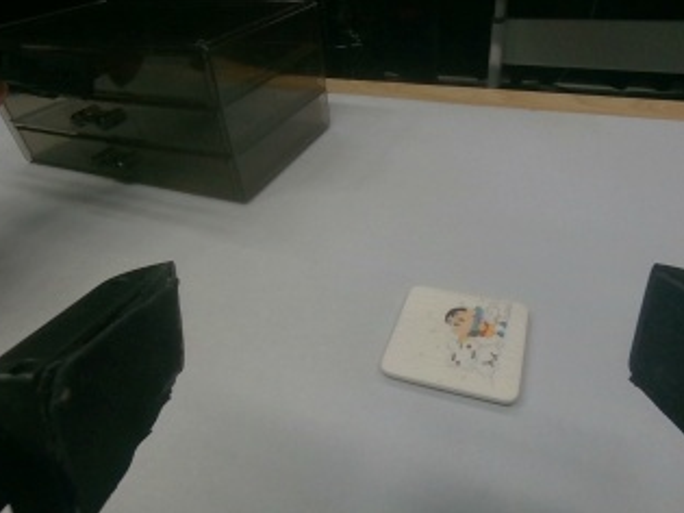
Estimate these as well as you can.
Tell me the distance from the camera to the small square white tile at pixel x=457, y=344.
Around 0.210 m

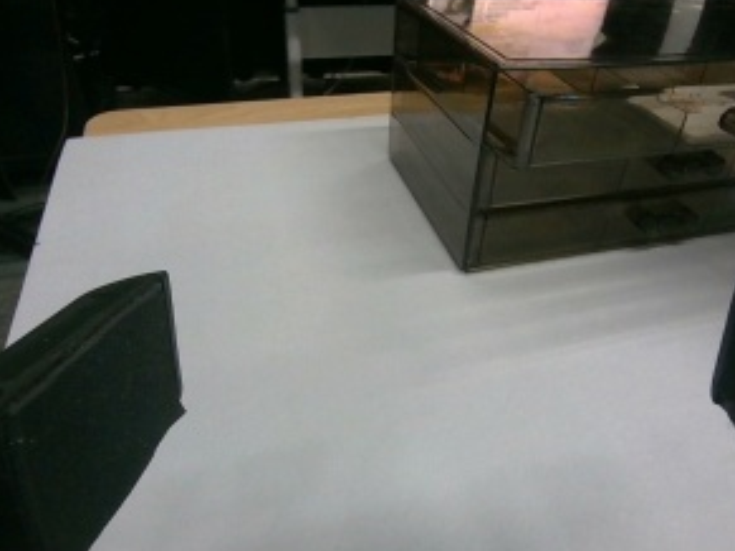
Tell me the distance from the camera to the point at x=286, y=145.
Around 0.388 m

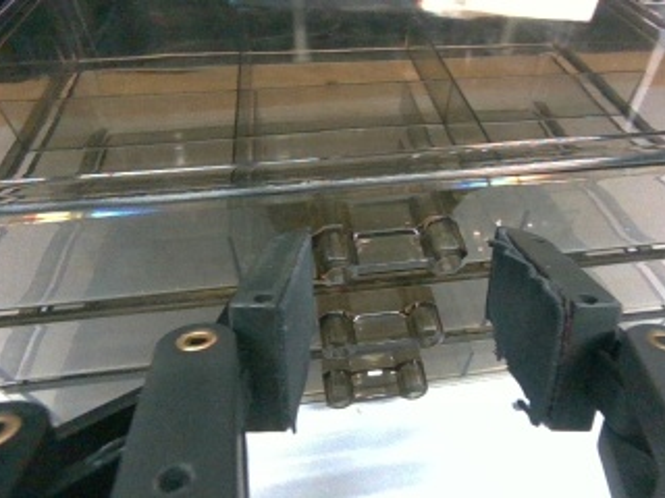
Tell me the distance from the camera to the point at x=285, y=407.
Around 0.076 m

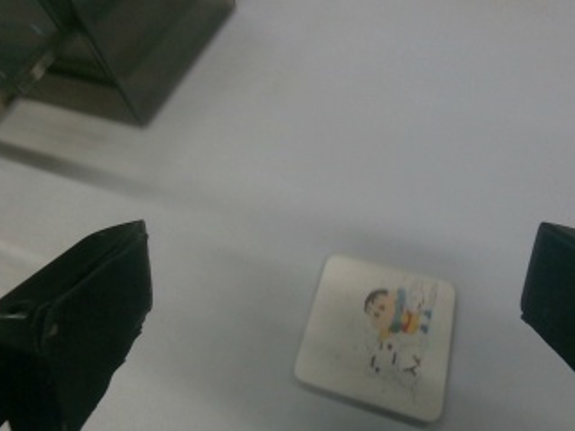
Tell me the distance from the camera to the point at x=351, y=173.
Around 0.212 m

